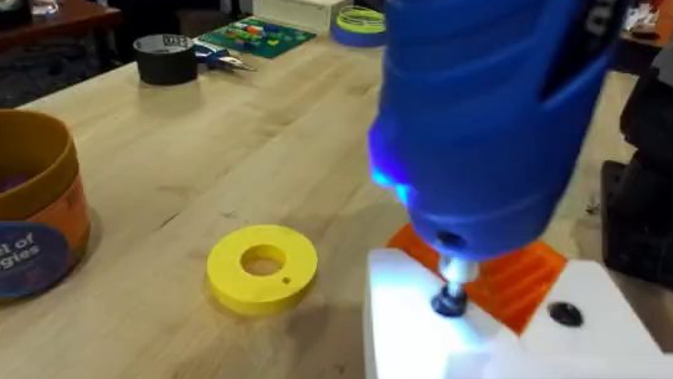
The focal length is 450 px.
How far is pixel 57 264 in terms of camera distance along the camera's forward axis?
13.71 inches

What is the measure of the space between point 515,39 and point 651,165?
39.8 centimetres

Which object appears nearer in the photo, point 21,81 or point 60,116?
point 60,116

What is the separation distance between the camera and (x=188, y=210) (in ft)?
1.450

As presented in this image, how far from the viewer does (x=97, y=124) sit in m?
0.565

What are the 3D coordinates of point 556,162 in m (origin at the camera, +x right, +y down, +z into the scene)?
(0.054, -0.007, 0.109)

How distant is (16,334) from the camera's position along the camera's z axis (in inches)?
12.61

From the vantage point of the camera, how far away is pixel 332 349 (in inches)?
12.76

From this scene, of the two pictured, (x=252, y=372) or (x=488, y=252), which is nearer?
(x=488, y=252)

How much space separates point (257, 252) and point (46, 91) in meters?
2.763

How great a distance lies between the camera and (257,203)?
0.457m

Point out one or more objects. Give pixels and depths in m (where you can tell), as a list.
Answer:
- bucket (10, 206): 0.295 m
- screw (450, 300)
- holder (476, 349)

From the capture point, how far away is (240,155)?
527 mm

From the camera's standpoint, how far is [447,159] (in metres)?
0.108

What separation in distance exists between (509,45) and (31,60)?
11.633ft

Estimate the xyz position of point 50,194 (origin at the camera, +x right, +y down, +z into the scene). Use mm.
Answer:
(-197, 3, 317)

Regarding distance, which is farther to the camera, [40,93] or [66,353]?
[40,93]

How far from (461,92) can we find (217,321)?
0.291m
